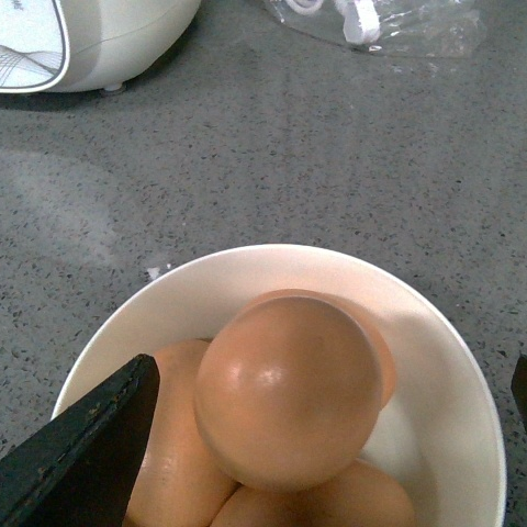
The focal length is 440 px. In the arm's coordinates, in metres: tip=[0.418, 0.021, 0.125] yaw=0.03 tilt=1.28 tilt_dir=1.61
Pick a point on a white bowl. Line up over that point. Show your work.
White bowl: at (437, 436)
Where the gripper would land: (325, 367)
Error right in the picture ≈ 0.034 m
Error up in the picture ≈ 0.000 m
Picture right, in the arm's axes = (cos(yaw), sin(yaw)) = (cos(0.03), sin(0.03)) = (1.000, 0.030)
Picture up, in the arm's axes = (-sin(yaw), cos(yaw)) = (-0.030, 1.000)
Move = error right × picture right + error up × picture up = 0.034 × (1.000, 0.030) + 0.000 × (-0.030, 1.000) = (0.034, 0.001) m
Goal = tip + move = (0.418, 0.021) + (0.034, 0.001) = (0.452, 0.022) m
Length of the move = √(0.034² + 0.001²) = 0.034 m
Already lined up (within 0.02 m)? 0.034 ≥ 0.02, so no
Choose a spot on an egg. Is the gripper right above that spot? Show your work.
Egg: at (288, 384)
Where the gripper would land: (325, 367)
Error right in the picture ≈ -0.008 m
Error up in the picture ≈ -0.012 m
Picture right, in the arm's axes = (cos(yaw), sin(yaw)) = (cos(0.03), sin(0.03)) = (1.000, 0.030)
Picture up, in the arm's axes = (-sin(yaw), cos(yaw)) = (-0.030, 1.000)
Move = error right × picture right + error up × picture up = -0.008 × (1.000, 0.030) + (-0.012) × (-0.030, 1.000) = (-0.008, -0.012) m
Goal = tip + move = (0.418, 0.021) + (-0.008, -0.012) = (0.410, 0.009) m
Length of the move = √((-0.008)² + (-0.012)²) = 0.014 m
Lined up (within 0.02 m)? 0.014 < 0.02, so yes
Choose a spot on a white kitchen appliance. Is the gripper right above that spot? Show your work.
White kitchen appliance: at (8, 46)
Where the gripper would land: (325, 367)
Error right in the picture ≈ -0.163 m
Error up in the picture ≈ 0.196 m
Picture right, in the arm's axes = (cos(yaw), sin(yaw)) = (cos(0.03), sin(0.03)) = (1.000, 0.030)
Picture up, in the arm's axes = (-sin(yaw), cos(yaw)) = (-0.030, 1.000)
Move = error right × picture right + error up × picture up = -0.163 × (1.000, 0.030) + 0.196 × (-0.030, 1.000) = (-0.169, 0.191) m
Goal = tip + move = (0.418, 0.021) + (-0.169, 0.191) = (0.249, 0.212) m
Length of the move = √((-0.169)² + 0.191²) = 0.255 m
Lined up (within 0.02 m)? 0.255 ≥ 0.02, so no
